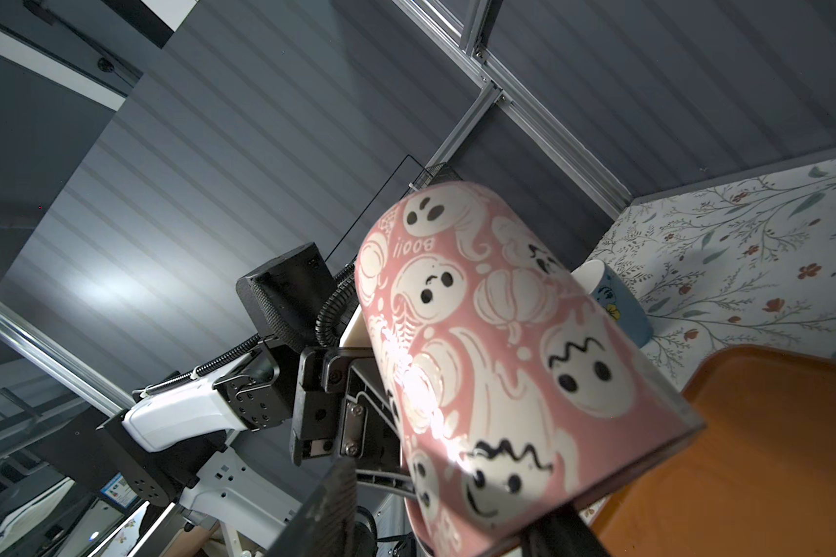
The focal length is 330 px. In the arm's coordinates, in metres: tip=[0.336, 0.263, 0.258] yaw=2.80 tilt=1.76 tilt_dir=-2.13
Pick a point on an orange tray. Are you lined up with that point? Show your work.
Orange tray: at (758, 509)
Going straight down, the gripper lands: below the picture
Error right in the picture ≈ 0.061 m
Error up in the picture ≈ 0.113 m
Picture right, in the arm's axes = (cos(yaw), sin(yaw)) = (cos(2.80), sin(2.80)) = (-0.942, 0.335)
Picture up, in the arm's axes = (-sin(yaw), cos(yaw)) = (-0.335, -0.942)
Move = error right × picture right + error up × picture up = 0.061 × (-0.942, 0.335) + 0.113 × (-0.335, -0.942) = (-0.095, -0.086) m
Goal = tip + move = (0.336, 0.263) + (-0.095, -0.086) = (0.241, 0.177) m
Length of the move = √((-0.095)² + (-0.086)²) = 0.128 m
Lined up (within 0.02 m)? 0.128 ≥ 0.02, so no
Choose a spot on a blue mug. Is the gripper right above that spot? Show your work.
Blue mug: at (595, 275)
Going straight down, the gripper lands: below the picture
Error right in the picture ≈ 0.131 m
Error up in the picture ≈ 0.308 m
Picture right, in the arm's axes = (cos(yaw), sin(yaw)) = (cos(2.80), sin(2.80)) = (-0.942, 0.335)
Picture up, in the arm's axes = (-sin(yaw), cos(yaw)) = (-0.335, -0.942)
Move = error right × picture right + error up × picture up = 0.131 × (-0.942, 0.335) + 0.308 × (-0.335, -0.942) = (-0.227, -0.246) m
Goal = tip + move = (0.336, 0.263) + (-0.227, -0.246) = (0.109, 0.017) m
Length of the move = √((-0.227)² + (-0.246)²) = 0.335 m
Lined up (within 0.02 m)? 0.335 ≥ 0.02, so no
